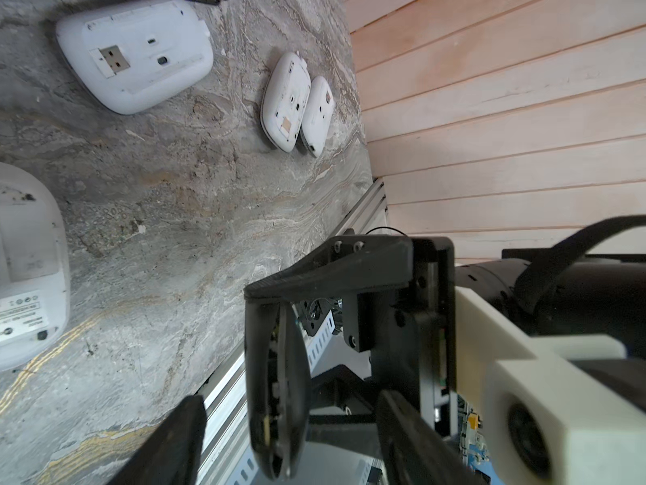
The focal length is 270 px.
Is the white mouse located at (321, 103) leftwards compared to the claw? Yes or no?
no
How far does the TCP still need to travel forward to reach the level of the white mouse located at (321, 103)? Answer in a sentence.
Looking down the gripper's axis, the fingertips are behind the white mouse located at (321, 103) by 35 cm.
